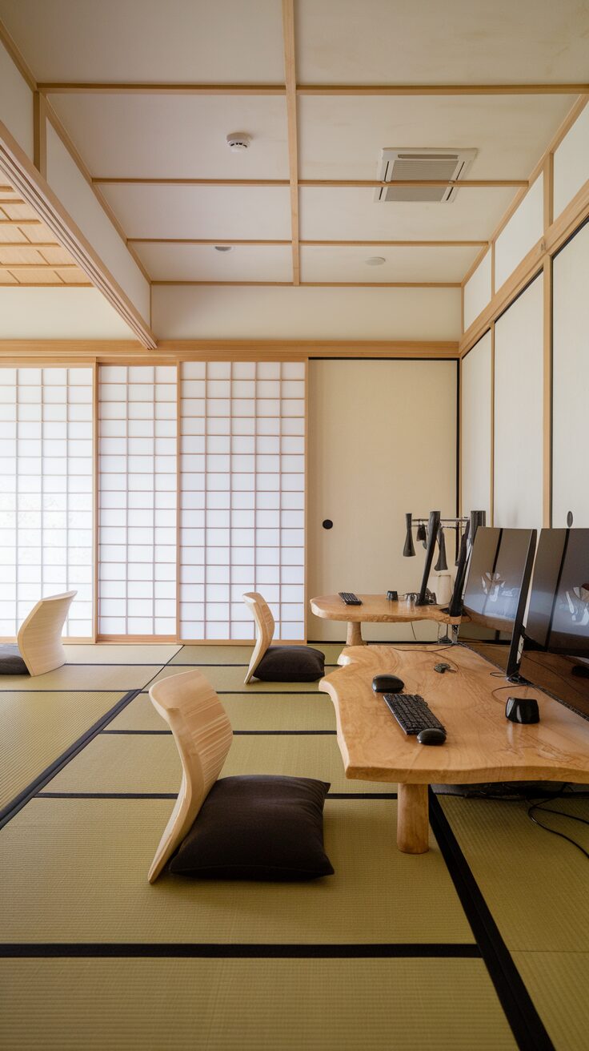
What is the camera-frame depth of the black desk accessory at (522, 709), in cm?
165.8
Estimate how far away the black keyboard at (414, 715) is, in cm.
165.8
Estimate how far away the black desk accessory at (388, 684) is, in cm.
192.9
